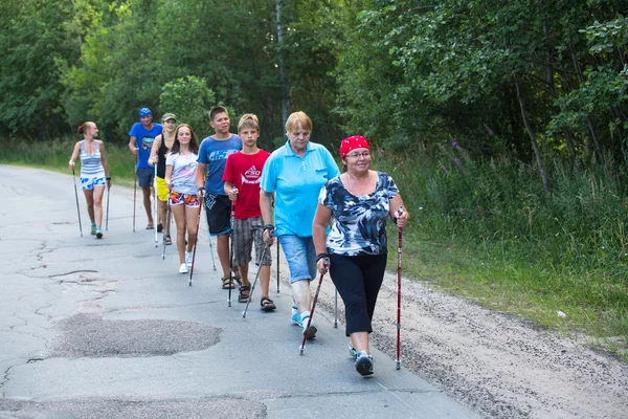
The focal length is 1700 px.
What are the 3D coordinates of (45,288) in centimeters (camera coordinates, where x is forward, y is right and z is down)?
(2019, -319, 94)

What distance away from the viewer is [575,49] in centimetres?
2442

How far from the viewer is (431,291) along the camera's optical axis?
18547 mm

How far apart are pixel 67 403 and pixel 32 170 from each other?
55250mm

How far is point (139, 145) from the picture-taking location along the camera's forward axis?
28.9 metres

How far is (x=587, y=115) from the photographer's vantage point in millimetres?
20781

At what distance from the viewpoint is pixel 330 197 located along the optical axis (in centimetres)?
1293

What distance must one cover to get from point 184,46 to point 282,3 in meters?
4.01

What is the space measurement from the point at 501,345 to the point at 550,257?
714cm

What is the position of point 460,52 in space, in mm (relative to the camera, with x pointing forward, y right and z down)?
(23906, 2056, -2203)

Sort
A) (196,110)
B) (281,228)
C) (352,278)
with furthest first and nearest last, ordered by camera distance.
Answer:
(196,110), (281,228), (352,278)

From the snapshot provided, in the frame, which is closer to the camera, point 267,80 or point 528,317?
point 528,317

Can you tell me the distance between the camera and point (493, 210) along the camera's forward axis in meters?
25.0

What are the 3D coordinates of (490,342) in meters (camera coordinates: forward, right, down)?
(14.17, 1.47, 1.11)

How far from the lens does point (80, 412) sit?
1112 cm

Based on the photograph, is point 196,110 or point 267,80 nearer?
point 196,110

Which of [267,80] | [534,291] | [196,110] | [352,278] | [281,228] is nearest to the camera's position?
[352,278]

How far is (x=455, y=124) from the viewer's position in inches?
1232

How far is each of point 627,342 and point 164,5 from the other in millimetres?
51037

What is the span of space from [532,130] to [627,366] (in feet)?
51.9

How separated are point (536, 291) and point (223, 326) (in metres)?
4.03

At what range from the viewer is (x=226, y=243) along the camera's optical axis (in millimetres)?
19141

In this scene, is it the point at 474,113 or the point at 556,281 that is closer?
the point at 556,281
